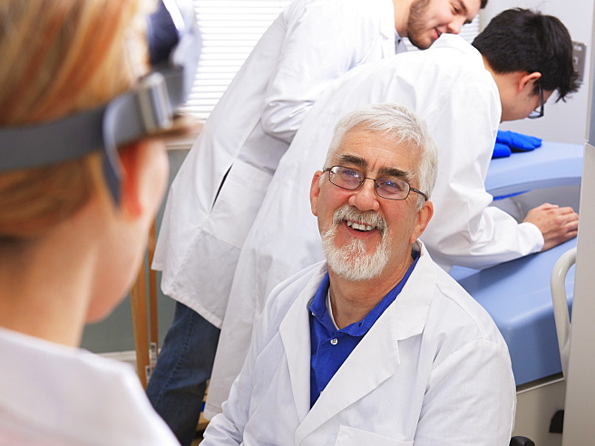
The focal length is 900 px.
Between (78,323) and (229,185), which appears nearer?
(78,323)

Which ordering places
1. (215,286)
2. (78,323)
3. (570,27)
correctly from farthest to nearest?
(570,27) → (215,286) → (78,323)

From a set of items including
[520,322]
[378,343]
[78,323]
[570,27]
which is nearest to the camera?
[78,323]

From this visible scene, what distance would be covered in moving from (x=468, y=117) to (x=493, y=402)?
0.71 metres

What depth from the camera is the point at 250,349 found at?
1.82 metres

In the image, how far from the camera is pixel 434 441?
1.47 metres

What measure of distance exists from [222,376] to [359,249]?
740 mm

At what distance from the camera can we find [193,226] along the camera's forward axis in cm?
238

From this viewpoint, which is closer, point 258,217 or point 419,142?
point 419,142

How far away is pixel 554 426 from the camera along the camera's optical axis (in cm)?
195

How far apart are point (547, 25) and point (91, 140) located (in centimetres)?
200

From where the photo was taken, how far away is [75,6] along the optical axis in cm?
51

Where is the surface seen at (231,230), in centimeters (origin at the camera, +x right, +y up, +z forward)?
(-17, -2, 236)

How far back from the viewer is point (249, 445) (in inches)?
67.0

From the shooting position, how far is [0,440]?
53 cm

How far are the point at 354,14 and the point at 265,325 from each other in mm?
944

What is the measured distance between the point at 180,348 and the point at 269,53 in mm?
833

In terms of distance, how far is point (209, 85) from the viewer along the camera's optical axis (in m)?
3.48

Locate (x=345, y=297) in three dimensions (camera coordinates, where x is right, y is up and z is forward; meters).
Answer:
(0.09, -0.14, 1.69)

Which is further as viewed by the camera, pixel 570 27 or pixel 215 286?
pixel 570 27

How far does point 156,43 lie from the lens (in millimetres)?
569

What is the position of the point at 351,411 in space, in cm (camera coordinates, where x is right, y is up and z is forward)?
(9, -32, 156)

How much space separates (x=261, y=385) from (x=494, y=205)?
1.01 m
